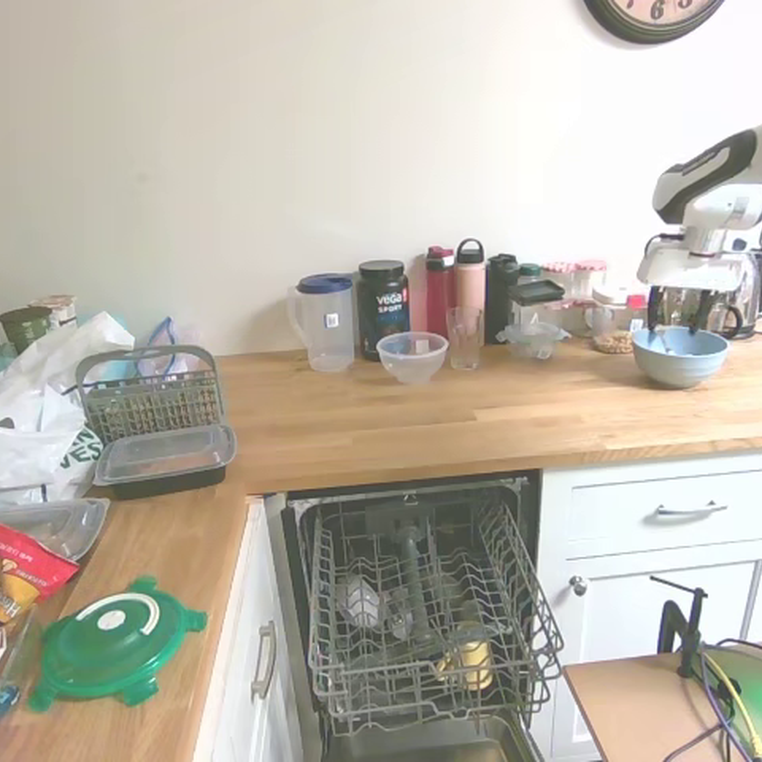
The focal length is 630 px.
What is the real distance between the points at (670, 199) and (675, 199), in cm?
1.1
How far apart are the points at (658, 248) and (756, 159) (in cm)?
31.0
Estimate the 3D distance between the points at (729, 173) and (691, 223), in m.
0.17
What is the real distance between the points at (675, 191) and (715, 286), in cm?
28.1
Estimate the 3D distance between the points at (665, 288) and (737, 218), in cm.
19.8
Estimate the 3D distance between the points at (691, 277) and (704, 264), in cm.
3.1
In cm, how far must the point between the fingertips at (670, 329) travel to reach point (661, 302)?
7.4
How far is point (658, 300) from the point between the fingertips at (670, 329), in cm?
8.1
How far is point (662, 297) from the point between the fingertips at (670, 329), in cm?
8.2
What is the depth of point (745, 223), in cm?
101.9
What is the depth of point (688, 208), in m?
1.01
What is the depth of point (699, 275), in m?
1.17
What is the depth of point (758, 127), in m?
0.84
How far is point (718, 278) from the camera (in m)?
1.18
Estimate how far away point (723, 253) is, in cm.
114.8
